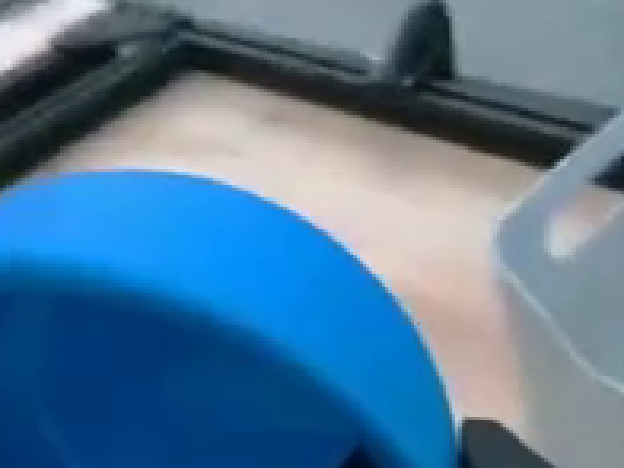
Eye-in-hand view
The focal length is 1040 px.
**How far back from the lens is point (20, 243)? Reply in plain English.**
The camera is separated from point (20, 243) by 8.5 cm.

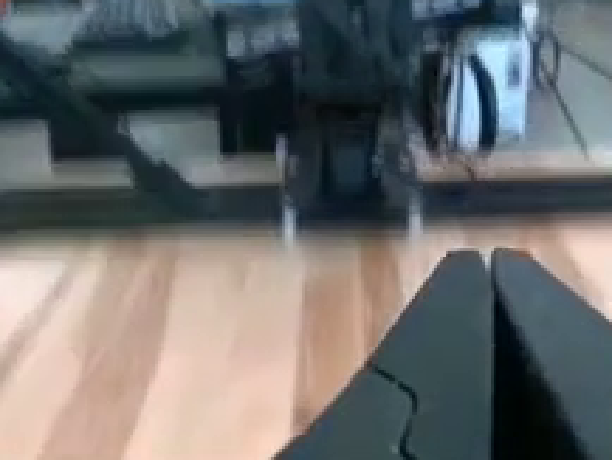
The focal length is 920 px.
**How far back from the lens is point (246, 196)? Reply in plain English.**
The camera is separated from point (246, 196) by 82.3 cm.

